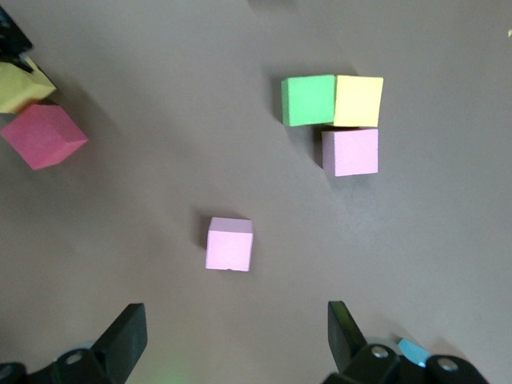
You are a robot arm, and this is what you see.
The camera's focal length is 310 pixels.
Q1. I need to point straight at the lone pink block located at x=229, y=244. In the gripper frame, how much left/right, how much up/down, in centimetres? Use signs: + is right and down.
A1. -2.7, 4.4

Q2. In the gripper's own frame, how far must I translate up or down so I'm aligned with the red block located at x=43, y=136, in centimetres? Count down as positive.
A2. -10.5

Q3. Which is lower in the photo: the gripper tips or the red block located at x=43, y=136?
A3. the gripper tips

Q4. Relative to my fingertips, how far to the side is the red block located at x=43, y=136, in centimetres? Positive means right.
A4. -25.7

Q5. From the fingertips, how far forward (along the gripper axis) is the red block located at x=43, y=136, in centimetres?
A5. 23.9

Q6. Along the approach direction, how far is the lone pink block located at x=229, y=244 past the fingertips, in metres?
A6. 0.271

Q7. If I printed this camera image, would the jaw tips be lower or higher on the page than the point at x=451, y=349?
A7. higher

